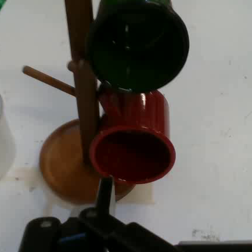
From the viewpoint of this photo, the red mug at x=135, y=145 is 47cm away.
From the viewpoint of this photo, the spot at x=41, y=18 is 76cm away.
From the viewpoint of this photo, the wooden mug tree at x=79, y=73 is 36cm away.
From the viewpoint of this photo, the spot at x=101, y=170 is 43cm away.
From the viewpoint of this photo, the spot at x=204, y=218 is 45cm away.
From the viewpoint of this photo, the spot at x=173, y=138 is 54cm away.
